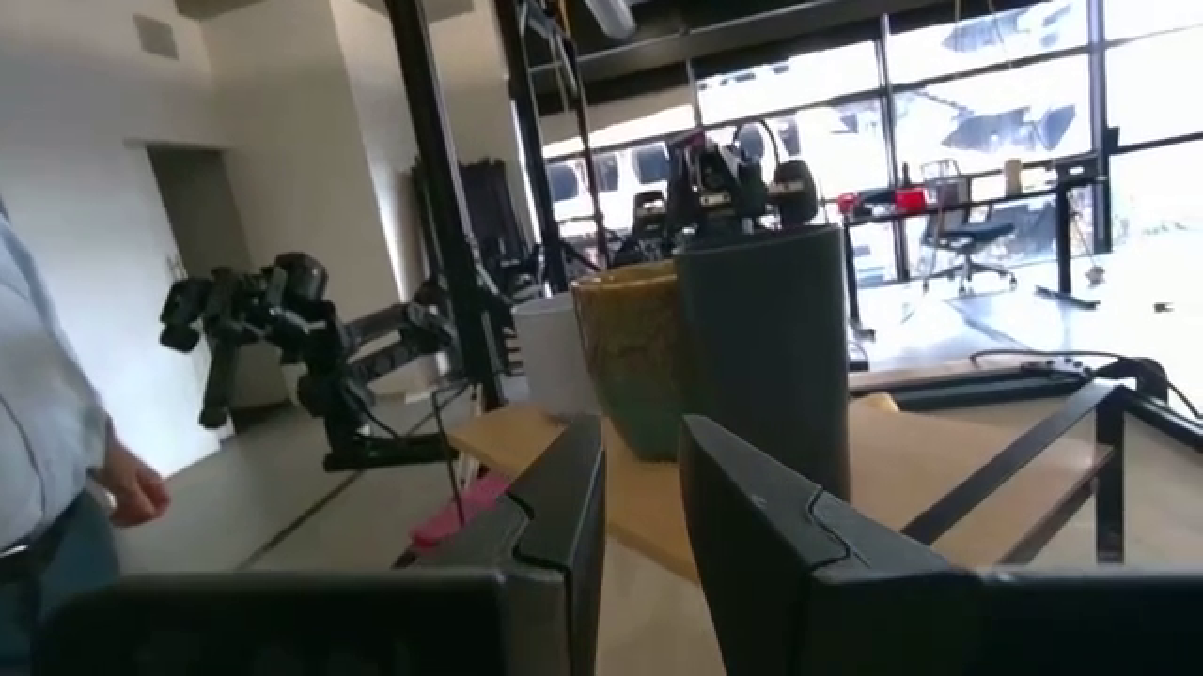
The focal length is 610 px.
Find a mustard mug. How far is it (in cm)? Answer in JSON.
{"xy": [630, 357], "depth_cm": 34.3}
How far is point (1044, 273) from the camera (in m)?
4.535
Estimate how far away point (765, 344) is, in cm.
25.8
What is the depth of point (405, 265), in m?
4.787
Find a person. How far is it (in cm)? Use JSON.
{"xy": [46, 451], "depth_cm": 61.5}
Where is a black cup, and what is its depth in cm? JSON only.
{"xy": [764, 357], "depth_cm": 26.0}
